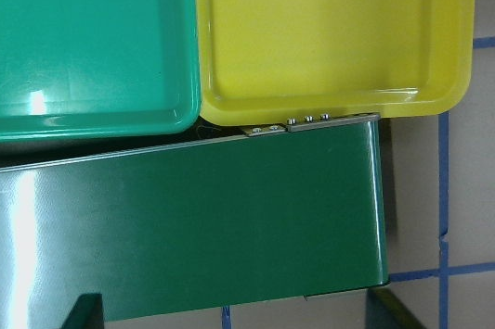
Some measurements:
Input: How much should the claw move across and up or down to aim at the green tray at (56, 27) in inches? Reply in plain English.
Output: Move the gripper 5.9 in left and 5.6 in up.
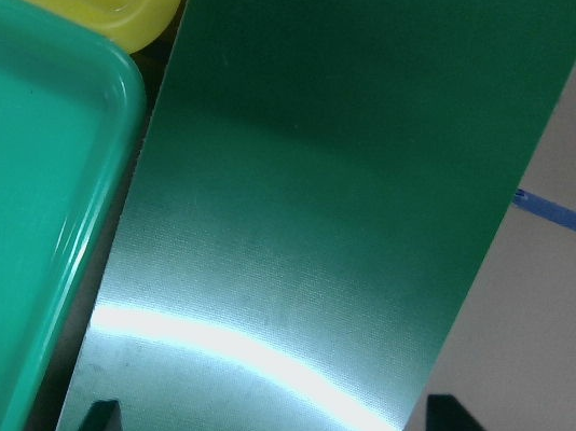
Input: How much should the claw move across and up or down to aim at the green tray at (13, 105) in inches? Reply in plain English.
Output: Move the gripper 4.8 in left and 4.3 in up.
